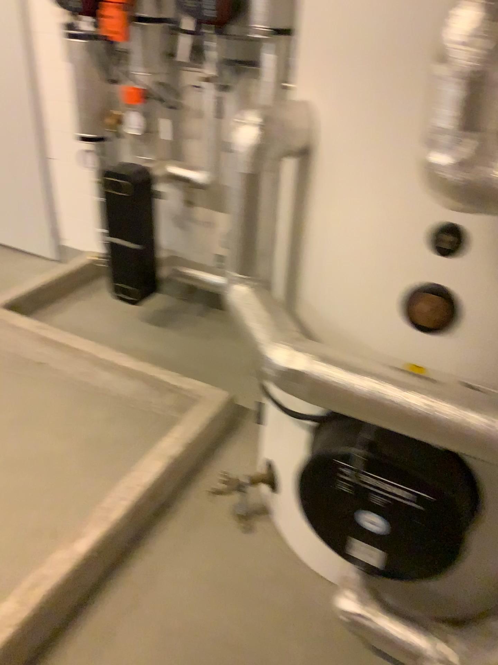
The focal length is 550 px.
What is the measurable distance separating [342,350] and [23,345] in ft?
5.54

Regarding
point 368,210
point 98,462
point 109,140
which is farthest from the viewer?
point 109,140

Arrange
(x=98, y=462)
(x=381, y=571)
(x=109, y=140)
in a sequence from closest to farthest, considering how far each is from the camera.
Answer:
(x=381, y=571) < (x=98, y=462) < (x=109, y=140)

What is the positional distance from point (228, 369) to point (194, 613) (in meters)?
1.12

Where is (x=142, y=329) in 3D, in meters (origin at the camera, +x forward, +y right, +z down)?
(2.65, -0.50, 0.02)

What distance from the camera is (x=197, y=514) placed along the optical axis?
5.71 ft

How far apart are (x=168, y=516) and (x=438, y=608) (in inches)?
32.1

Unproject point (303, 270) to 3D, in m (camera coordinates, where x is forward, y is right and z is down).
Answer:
(1.19, 0.12, -0.12)

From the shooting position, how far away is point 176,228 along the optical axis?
268 cm

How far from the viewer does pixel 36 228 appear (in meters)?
3.10

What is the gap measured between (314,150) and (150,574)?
3.95ft

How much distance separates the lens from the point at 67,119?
113 inches

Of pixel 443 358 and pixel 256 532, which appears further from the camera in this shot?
pixel 256 532

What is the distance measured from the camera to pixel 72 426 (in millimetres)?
2061

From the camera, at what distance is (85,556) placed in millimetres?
1471

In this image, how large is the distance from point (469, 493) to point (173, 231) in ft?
6.21

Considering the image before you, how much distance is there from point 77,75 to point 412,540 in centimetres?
254

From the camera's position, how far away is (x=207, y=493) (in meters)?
1.81

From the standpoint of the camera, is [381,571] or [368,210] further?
[381,571]

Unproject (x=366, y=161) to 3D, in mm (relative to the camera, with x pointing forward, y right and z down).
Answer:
(1055, 224, -313)

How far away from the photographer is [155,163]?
8.28 ft

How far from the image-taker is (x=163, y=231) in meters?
2.70

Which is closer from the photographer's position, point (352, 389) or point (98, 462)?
point (352, 389)
